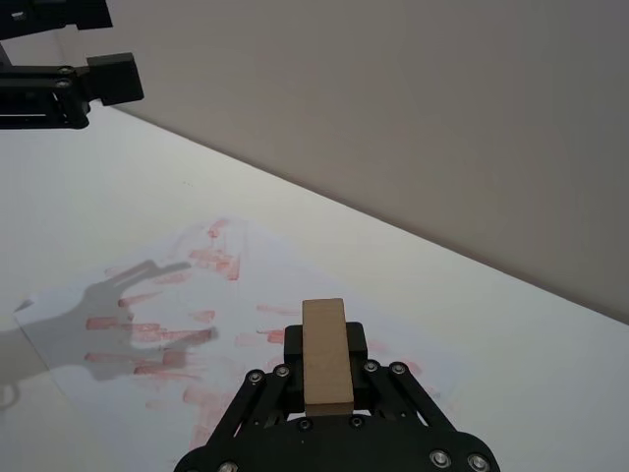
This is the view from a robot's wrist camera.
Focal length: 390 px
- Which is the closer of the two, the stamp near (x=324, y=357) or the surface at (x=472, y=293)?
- The stamp near (x=324, y=357)
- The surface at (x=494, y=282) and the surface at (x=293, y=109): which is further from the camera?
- The surface at (x=293, y=109)
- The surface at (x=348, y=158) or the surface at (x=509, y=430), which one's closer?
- The surface at (x=509, y=430)
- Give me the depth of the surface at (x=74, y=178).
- 47.4 cm
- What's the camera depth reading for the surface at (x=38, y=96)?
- 16.7 cm
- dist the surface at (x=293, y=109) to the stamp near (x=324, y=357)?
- 38.7 cm
